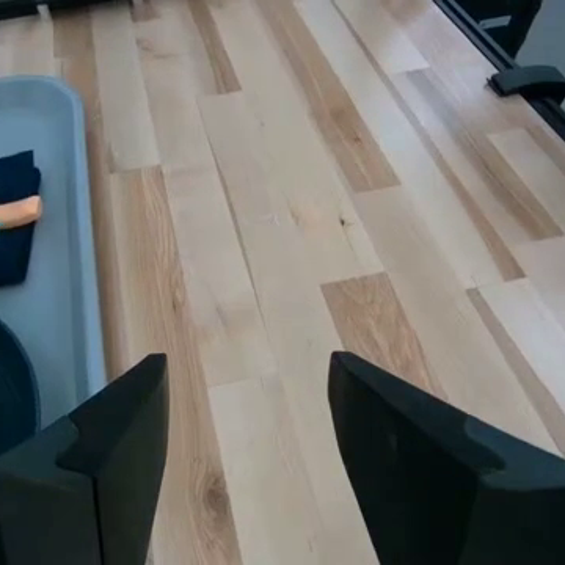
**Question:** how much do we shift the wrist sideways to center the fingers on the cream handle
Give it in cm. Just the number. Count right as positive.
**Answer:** -15.2

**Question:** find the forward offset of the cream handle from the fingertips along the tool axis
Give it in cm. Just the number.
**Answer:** 26.7

